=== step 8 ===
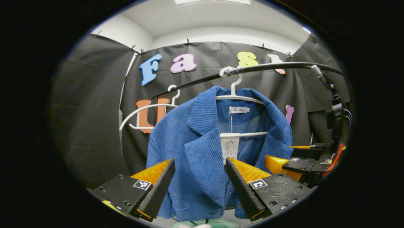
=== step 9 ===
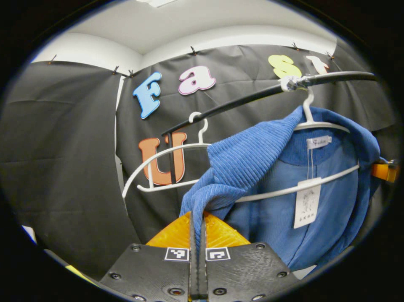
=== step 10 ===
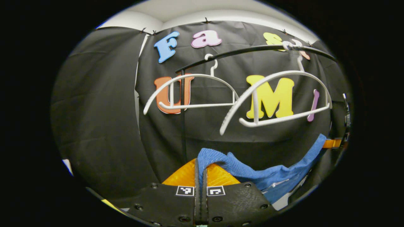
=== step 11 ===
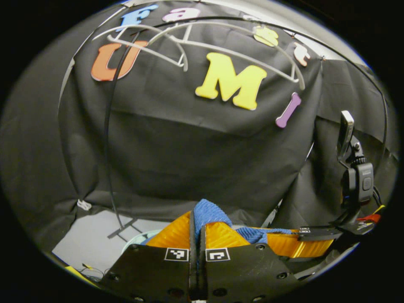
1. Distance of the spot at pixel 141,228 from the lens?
72.3 cm
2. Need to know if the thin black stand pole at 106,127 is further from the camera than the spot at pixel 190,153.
nope
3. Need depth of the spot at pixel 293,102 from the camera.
63.5 cm
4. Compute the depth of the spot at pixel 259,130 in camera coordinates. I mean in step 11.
71.9 cm
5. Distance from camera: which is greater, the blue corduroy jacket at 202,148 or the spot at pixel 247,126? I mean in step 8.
the spot at pixel 247,126
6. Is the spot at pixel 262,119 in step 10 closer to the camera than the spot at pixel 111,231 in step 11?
yep
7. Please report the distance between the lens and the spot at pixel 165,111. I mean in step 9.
67.2 cm
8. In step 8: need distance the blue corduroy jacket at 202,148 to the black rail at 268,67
23.9 cm
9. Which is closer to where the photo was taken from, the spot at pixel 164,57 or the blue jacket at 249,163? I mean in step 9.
the blue jacket at 249,163
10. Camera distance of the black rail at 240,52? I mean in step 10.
19.1 cm
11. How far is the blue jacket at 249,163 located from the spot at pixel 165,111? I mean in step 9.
65.0 cm
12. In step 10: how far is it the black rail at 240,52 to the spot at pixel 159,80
58.6 cm
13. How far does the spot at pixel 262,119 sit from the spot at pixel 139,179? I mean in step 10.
108.4 cm
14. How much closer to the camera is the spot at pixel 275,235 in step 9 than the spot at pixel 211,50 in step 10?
39.5 cm
